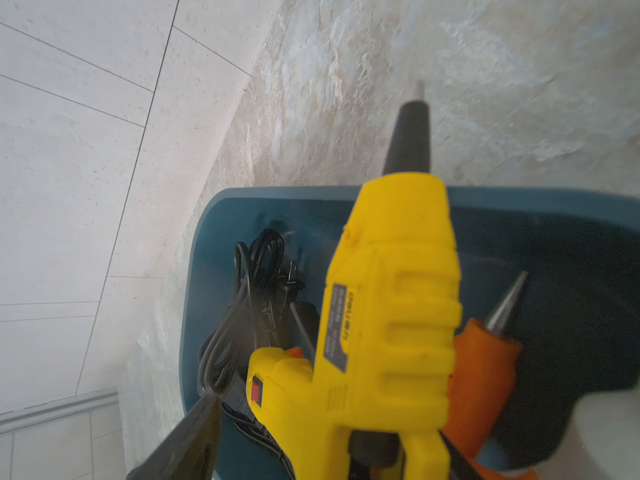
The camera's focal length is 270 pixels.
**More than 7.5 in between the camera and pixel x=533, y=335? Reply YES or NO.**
NO

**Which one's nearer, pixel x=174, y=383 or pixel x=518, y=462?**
Pixel x=518, y=462

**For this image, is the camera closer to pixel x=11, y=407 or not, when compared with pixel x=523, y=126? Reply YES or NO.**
NO

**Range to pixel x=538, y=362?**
Roughly 4.6 in

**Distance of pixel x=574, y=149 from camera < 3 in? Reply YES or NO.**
NO

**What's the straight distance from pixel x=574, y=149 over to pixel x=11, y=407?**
Roughly 34.5 in

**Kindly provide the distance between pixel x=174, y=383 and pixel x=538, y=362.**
Roughly 17.0 in

